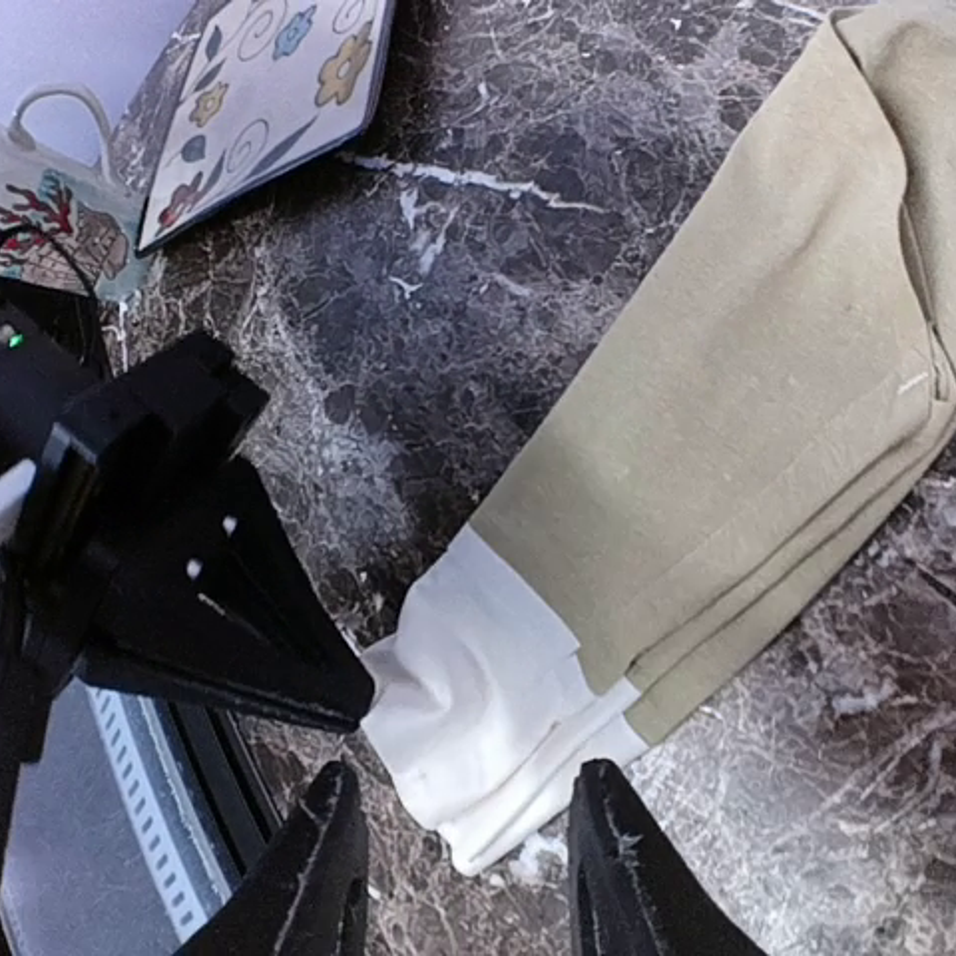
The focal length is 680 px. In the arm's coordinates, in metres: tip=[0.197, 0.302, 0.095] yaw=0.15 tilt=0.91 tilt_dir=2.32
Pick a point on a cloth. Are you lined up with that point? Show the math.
Cloth: pixel (833, 307)
Where the gripper would land if lowered straight down: (665, 749)
Gap right in the image ≈ 0.058 m
Gap up in the image ≈ 0.101 m
Image right, in the arm's axes = (cos(yaw), sin(yaw)) = (cos(0.15), sin(0.15)) = (0.989, 0.149)
Image up, in the arm's axes = (-sin(yaw), cos(yaw)) = (-0.149, 0.989)
Move = gap right × image right + gap up × image up = 0.058 × (0.989, 0.149) + 0.101 × (-0.149, 0.989) = (0.042, 0.109) m
New position = tip + move = (0.197, 0.302) + (0.042, 0.109) = (0.239, 0.411) m
Distance to move = √(0.042² + 0.109²) = 0.117 m
Lined up (within 0.02 m)? 0.117 ≥ 0.02, so no
